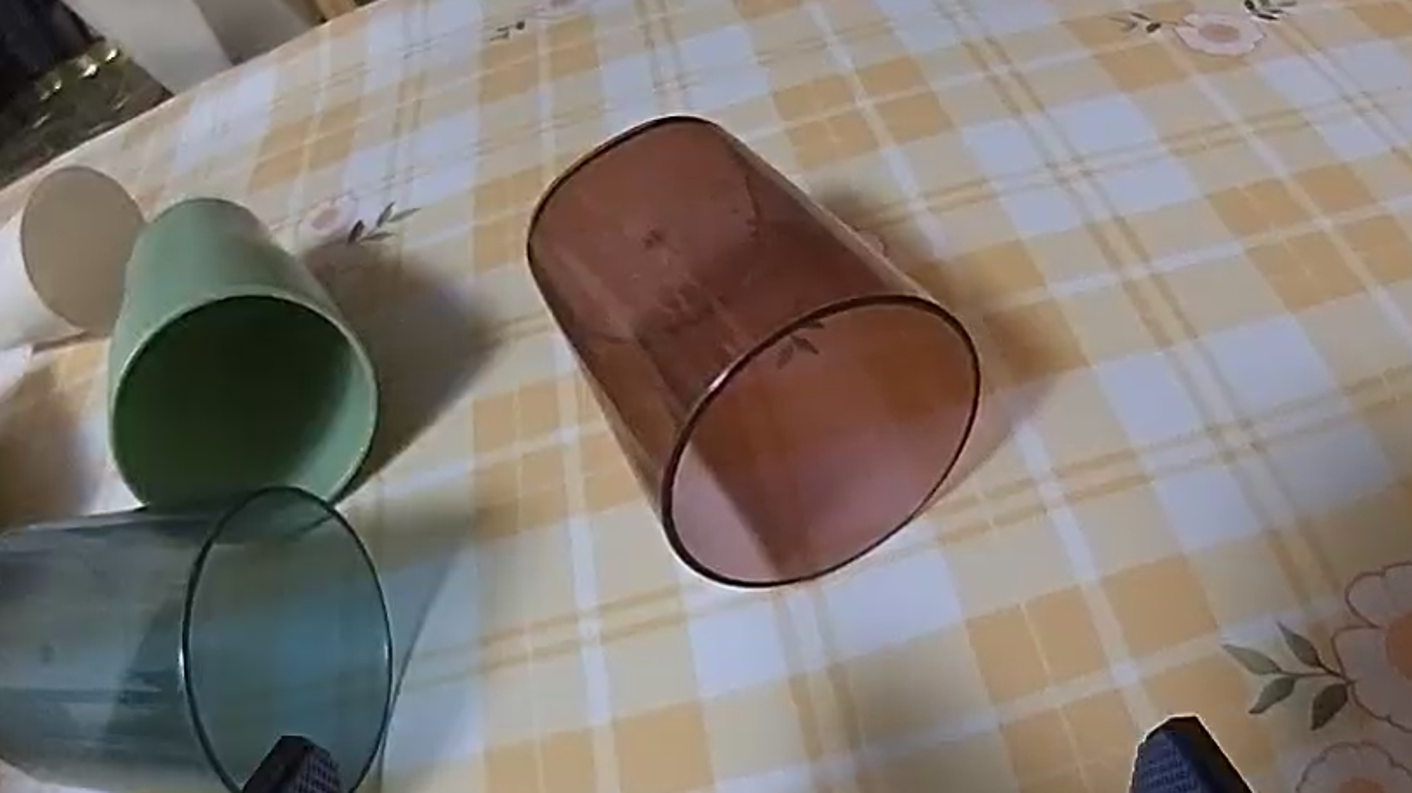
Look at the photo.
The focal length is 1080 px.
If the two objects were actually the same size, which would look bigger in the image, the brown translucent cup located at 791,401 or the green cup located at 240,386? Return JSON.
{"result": "the brown translucent cup"}
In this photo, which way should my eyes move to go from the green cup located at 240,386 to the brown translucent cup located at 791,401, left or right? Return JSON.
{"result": "right"}
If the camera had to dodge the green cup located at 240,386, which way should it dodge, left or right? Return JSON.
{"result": "right"}
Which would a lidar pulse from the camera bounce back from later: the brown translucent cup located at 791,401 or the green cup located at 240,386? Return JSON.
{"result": "the green cup"}
